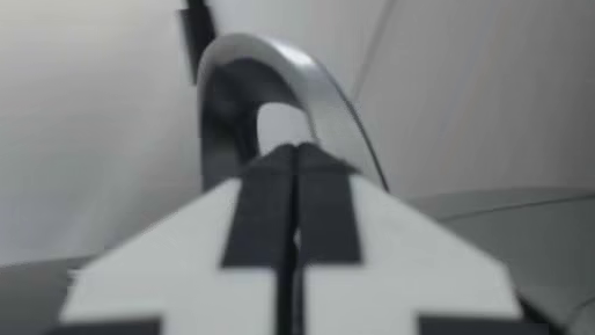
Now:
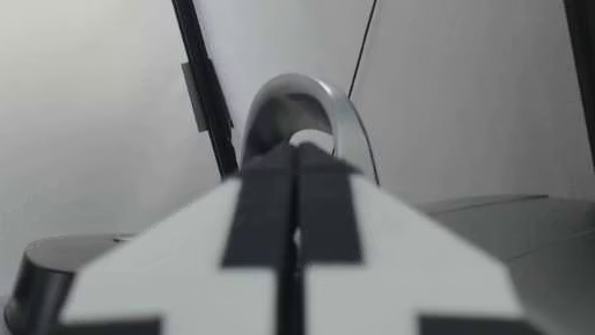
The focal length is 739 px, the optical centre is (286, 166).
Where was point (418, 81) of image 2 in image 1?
[455, 45]
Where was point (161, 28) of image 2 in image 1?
out of view
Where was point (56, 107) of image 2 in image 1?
[32, 50]
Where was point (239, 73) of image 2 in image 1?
[238, 24]
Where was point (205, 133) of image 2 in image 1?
[197, 89]
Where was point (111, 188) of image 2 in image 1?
[91, 143]
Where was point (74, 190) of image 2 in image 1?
[50, 144]
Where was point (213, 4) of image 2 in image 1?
out of view
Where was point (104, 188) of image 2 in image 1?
[83, 143]
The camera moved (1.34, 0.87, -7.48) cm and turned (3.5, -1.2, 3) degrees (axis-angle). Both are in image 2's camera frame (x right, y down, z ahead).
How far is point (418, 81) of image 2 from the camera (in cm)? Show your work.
In image 1: (455, 45)
Lens distortion: small
Without the rotation = (455, 45) rotated by (-3.5, 1.2, -3) degrees = (464, 81)
Disparity in x = 464 − 418 = 46 px
Pixels from centre = 464 − 286 = 178 px
Depth = (focal length × move right − pixels from centre × move ahead) ÷ disparity = (739 × 1.34 − 178 × (-7.48)) ÷ 46 = (990.26 − (-1331.44)) ÷ 46 = 2321.7 ÷ 46 = 50.5 cm
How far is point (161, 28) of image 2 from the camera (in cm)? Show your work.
In image 1: out of view, so can't triangulate
Estimated depth ≈ 85.5 cm
